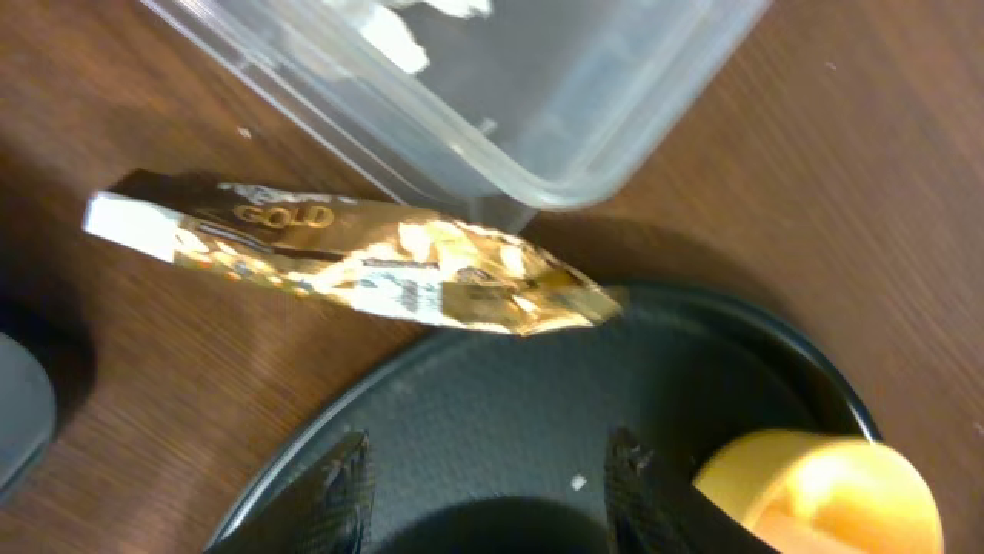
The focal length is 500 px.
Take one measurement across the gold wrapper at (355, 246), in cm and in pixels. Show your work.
True size ≈ 3.8 cm
Opposite edges: (345, 305), (363, 201)
Size in pixels = √((363 - 345)² + (305 - 201)²) = 106 px
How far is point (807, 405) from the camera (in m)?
0.259
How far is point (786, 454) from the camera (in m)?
0.213
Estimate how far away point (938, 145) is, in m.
0.290
